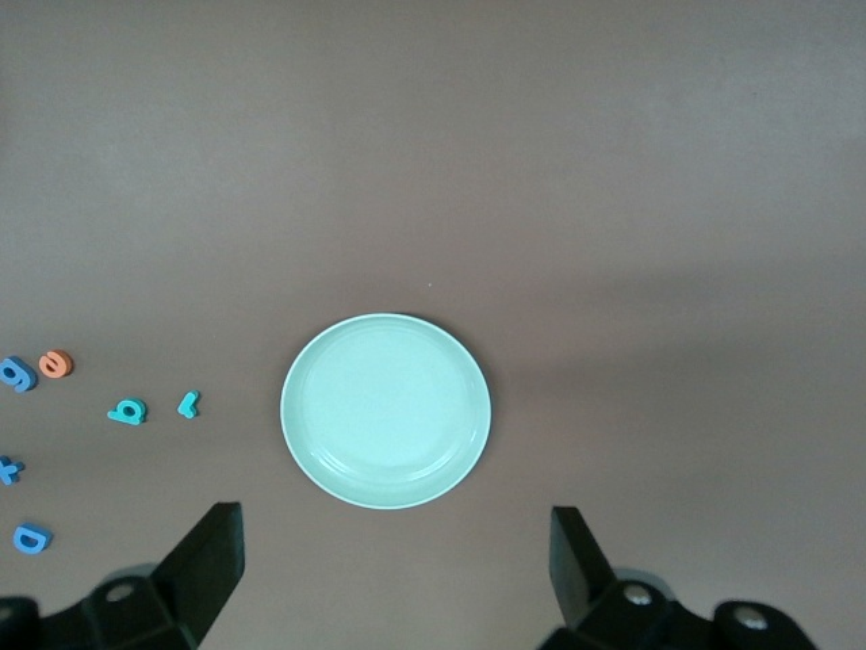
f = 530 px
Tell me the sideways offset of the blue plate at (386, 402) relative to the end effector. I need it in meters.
0.035m left
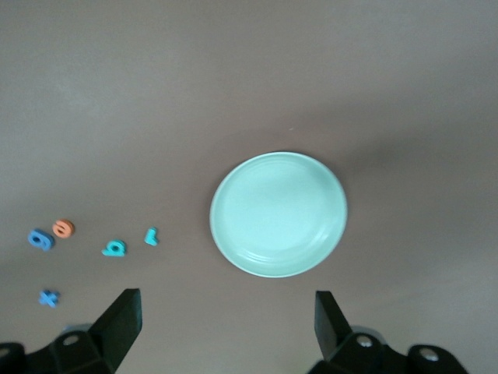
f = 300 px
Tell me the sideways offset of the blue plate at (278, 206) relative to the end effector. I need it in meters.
0.056m right
